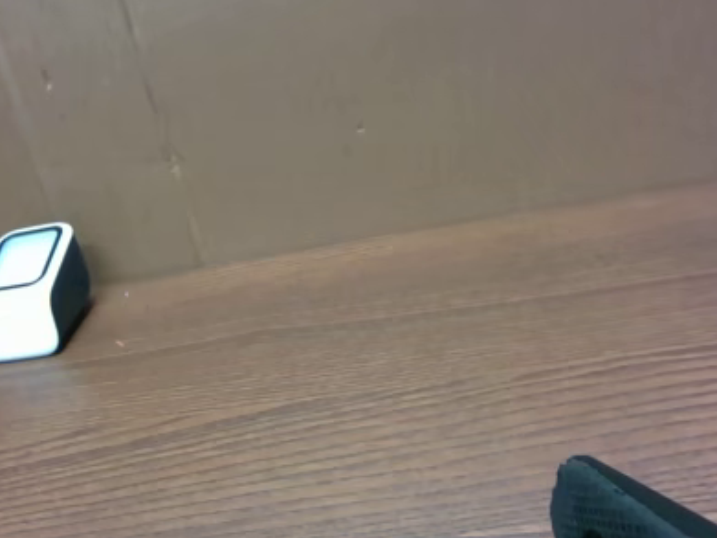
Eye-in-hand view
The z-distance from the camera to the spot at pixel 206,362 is 47 cm.
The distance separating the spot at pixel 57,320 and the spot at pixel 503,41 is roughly 48 cm.
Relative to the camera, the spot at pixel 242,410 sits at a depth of 41 cm.
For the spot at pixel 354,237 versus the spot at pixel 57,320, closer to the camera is the spot at pixel 57,320.
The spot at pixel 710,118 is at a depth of 60 cm.
